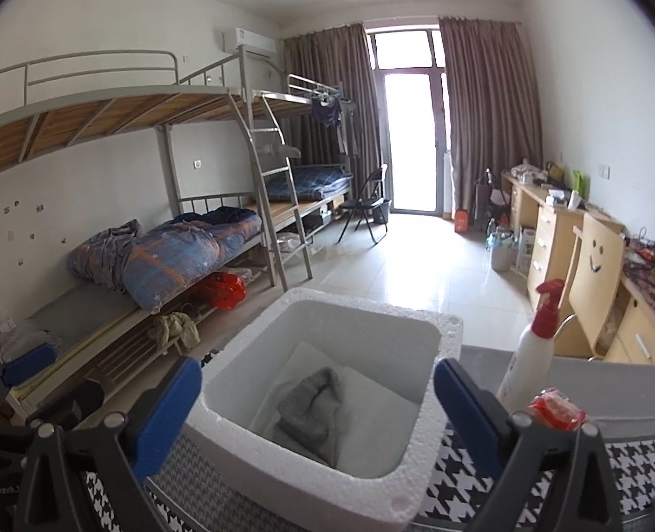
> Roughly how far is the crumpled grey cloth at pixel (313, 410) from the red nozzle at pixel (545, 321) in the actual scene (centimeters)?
22.6 centimeters or so.
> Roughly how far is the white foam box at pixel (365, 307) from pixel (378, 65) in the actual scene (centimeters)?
394.5 centimeters or so.
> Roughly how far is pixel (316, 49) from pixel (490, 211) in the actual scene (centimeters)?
306.2 centimeters or so.
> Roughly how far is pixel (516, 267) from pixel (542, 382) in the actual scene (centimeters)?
235.9 centimeters or so.
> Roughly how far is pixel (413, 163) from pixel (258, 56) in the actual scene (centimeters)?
250.5 centimeters or so.
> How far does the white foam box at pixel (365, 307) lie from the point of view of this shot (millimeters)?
Somewhere near 251 millimeters.
